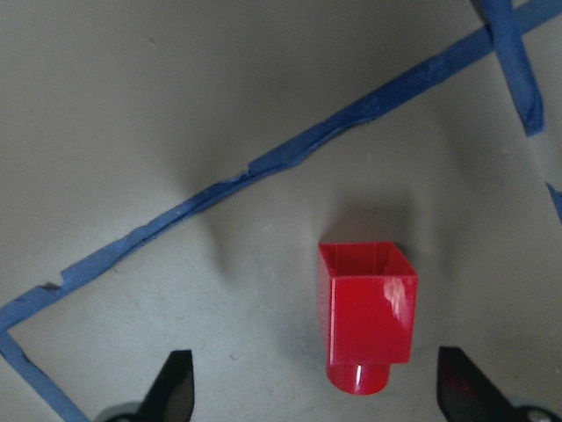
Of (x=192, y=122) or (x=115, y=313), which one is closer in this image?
(x=192, y=122)

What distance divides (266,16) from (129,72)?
0.172 ft

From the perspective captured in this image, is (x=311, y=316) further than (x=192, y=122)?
Yes

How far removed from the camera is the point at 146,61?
0.145m

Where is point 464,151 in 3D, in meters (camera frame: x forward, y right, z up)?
(0.161, 0.072, 0.023)

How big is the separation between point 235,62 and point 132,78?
0.123ft

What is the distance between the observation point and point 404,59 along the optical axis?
5.89 inches

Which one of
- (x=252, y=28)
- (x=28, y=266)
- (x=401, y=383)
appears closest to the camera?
(x=252, y=28)

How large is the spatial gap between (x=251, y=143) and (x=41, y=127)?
7.7cm

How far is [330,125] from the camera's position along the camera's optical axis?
15.5cm

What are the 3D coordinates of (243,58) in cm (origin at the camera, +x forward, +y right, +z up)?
(14.6, -1.4, 5.5)

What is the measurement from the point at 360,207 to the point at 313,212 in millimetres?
19

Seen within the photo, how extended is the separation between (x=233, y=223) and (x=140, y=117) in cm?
5.3

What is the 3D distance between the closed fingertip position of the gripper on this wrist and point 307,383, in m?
0.040

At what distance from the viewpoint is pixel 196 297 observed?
0.174 metres

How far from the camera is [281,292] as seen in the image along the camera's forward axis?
0.176m

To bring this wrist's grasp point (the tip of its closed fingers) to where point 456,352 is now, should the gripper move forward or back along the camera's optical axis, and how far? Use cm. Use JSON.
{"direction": "back", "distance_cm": 2.3}

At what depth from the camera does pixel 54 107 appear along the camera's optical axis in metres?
0.148

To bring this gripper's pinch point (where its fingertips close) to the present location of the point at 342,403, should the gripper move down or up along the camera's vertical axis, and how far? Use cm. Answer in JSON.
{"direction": "down", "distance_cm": 3.5}

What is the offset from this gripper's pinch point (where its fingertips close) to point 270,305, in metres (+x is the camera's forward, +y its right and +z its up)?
(0.018, -0.017, 0.017)

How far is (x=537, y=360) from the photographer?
0.195 metres

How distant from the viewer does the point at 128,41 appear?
143 mm

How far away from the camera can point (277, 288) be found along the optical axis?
175 mm

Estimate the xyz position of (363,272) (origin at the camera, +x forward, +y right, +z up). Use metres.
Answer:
(0.167, 0.033, -0.025)

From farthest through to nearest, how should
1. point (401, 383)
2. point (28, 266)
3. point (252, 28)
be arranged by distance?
1. point (401, 383)
2. point (28, 266)
3. point (252, 28)
